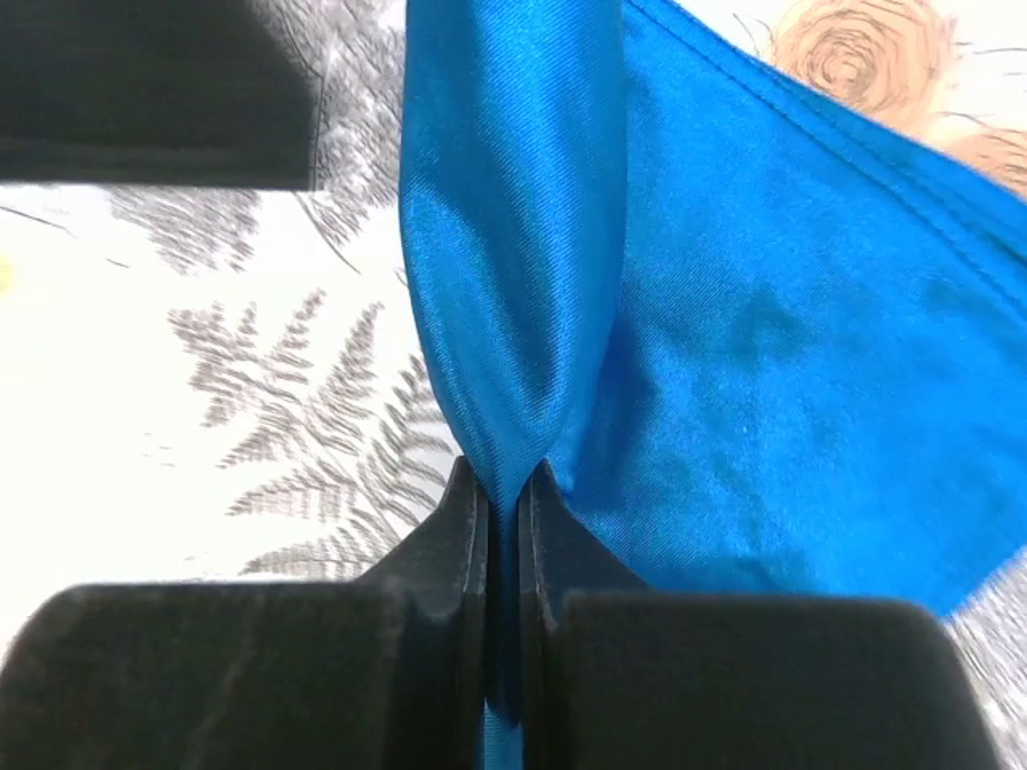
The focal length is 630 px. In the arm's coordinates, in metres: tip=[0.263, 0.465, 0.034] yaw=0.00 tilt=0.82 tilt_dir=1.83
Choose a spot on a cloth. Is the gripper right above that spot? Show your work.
Cloth: pixel (177, 445)
Where the gripper would land: (524, 461)
Gap right in the picture ≈ -0.110 m
Gap up in the picture ≈ -0.001 m
Picture right, in the arm's axes = (cos(yaw), sin(yaw)) = (cos(0.00), sin(0.00)) = (1.000, 0.000)
Picture up, in the arm's axes = (-sin(yaw), cos(yaw)) = (0.000, 1.000)
Move = gap right × picture right + gap up × picture up = -0.110 × (1.000, 0.000) + (-0.001) × (0.000, 1.000) = (-0.110, -0.001) m
Target = tip + move = (0.263, 0.465) + (-0.110, -0.001) = (0.153, 0.464) m
Distance to move = √((-0.110)² + (-0.001)²) = 0.110 m
Lined up (within 0.02 m)? 0.110 ≥ 0.02, so no
